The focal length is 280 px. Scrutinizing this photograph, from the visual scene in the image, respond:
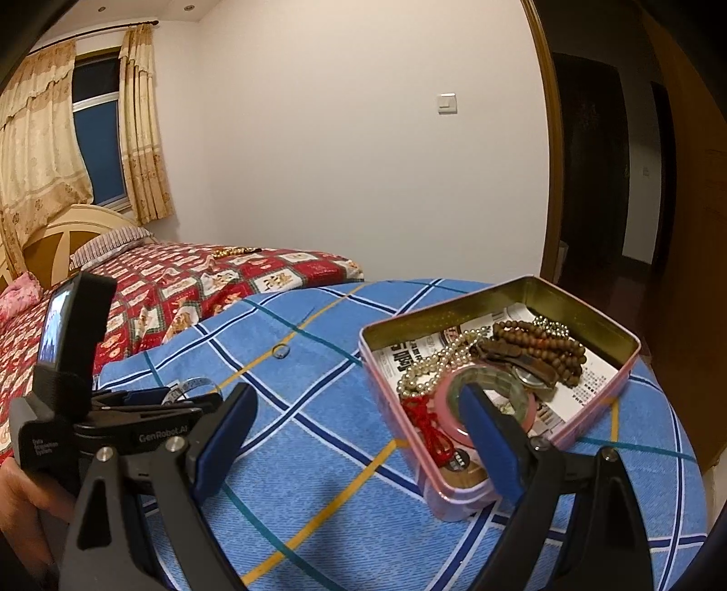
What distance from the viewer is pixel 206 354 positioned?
275 millimetres

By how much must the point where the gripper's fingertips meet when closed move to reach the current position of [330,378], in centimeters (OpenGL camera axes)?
(-2.3, -2.2, -10.8)

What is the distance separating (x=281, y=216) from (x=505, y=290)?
1.712 m

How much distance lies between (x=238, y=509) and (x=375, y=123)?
1444mm

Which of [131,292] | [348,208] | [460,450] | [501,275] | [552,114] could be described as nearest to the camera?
[460,450]

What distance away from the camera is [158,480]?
4.9 cm

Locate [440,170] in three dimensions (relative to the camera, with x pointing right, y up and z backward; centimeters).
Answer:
(38.0, 63.0, -110.0)

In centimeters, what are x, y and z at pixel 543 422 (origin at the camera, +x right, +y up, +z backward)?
(13.7, -8.1, -15.7)

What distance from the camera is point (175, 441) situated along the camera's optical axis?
0.215 ft

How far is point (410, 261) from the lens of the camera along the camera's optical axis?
4.630 feet

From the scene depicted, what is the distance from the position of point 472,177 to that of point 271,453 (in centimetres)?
124.1

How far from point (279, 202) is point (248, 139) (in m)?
0.534

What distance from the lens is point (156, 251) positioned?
102.9 cm

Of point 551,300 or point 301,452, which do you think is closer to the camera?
point 301,452

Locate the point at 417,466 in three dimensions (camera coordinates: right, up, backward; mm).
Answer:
(34, -85, -132)

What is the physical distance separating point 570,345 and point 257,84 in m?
2.029

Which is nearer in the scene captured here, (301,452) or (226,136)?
(301,452)

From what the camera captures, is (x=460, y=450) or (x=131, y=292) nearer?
(x=460, y=450)

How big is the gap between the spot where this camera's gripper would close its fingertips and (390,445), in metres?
0.076

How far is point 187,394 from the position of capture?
0.227 metres

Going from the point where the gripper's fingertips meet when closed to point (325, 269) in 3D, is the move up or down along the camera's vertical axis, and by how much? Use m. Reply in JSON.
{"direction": "up", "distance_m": 0.117}

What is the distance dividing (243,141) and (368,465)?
2060 millimetres

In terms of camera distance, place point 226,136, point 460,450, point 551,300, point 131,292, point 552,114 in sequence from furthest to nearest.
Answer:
1. point 226,136
2. point 552,114
3. point 131,292
4. point 551,300
5. point 460,450

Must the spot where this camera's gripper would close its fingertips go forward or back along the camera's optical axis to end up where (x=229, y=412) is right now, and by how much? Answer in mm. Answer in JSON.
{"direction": "back", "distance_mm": 44}

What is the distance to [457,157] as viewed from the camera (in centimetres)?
102.9

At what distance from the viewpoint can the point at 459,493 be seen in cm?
9.8

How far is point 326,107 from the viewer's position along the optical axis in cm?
119.4
